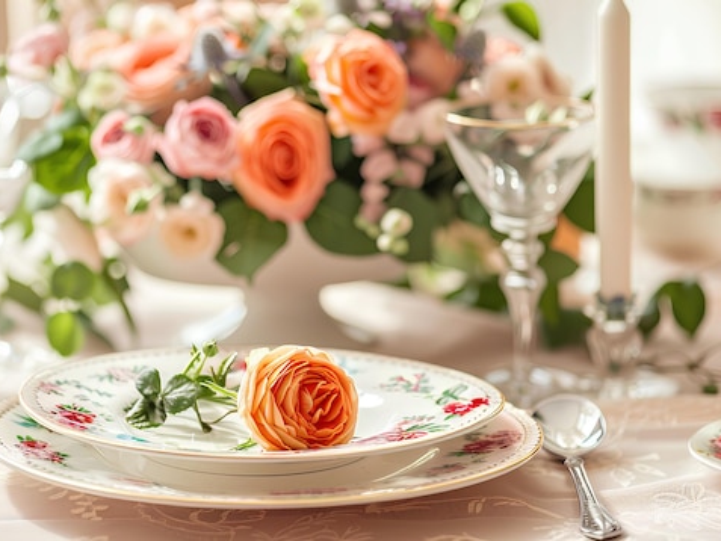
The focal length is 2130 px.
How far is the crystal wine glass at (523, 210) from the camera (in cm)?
129.0
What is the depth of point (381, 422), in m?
1.148
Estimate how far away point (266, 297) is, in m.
1.413
